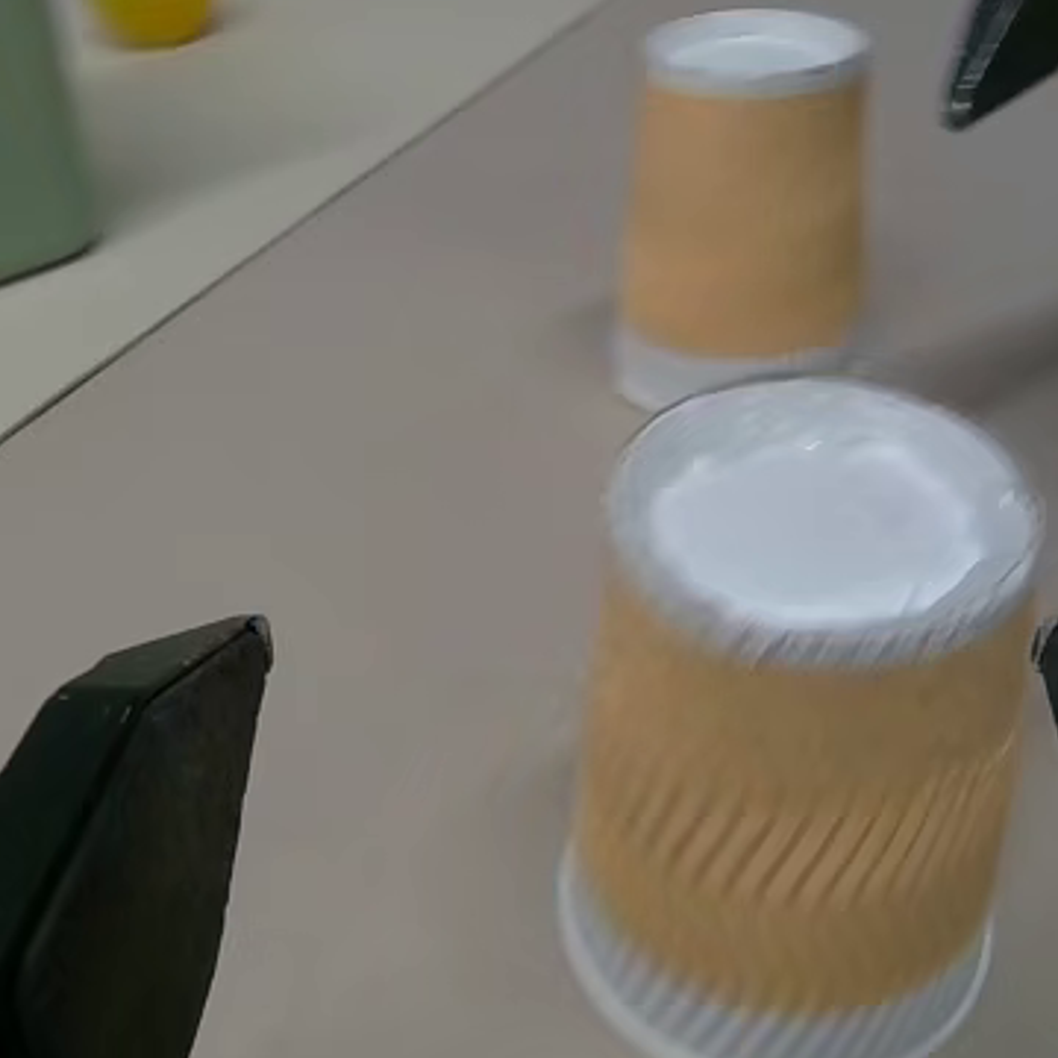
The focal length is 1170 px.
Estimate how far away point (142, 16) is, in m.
0.574
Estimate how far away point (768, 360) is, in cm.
30.6
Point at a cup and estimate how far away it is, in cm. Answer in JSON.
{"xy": [800, 759], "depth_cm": 15.1}
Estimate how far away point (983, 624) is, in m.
0.145
